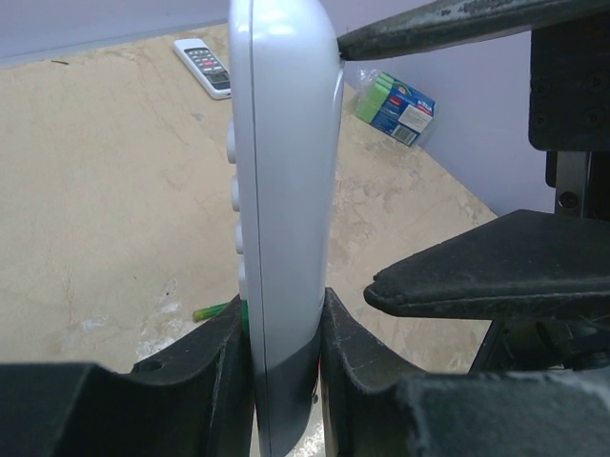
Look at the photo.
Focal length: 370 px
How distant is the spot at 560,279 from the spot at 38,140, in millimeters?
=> Approximately 530 millimeters
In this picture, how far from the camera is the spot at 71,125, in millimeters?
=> Approximately 461 millimeters
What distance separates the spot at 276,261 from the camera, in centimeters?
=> Approximately 7.9 centimeters
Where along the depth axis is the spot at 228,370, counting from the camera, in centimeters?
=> Approximately 7.7 centimeters
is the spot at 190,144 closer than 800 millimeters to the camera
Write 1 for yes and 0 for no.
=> 1
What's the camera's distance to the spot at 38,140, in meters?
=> Approximately 0.434 meters
